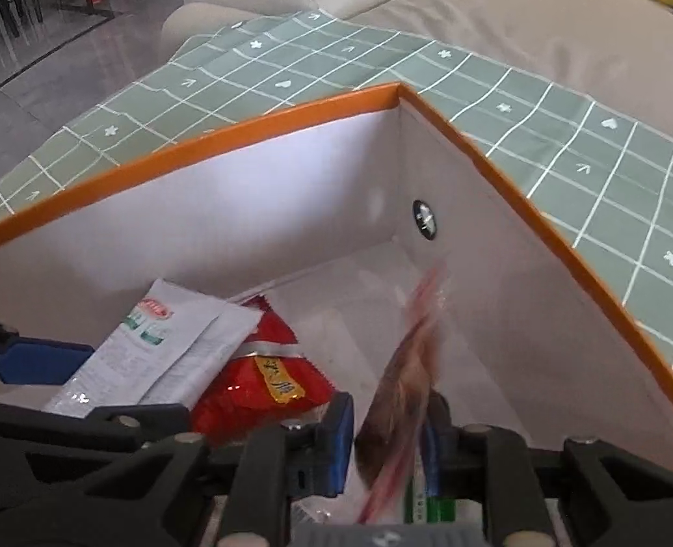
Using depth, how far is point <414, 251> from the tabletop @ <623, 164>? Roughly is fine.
0.23m

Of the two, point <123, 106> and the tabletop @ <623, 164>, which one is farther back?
point <123, 106>

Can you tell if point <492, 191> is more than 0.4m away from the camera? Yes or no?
no

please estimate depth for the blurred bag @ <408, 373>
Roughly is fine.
0.12m

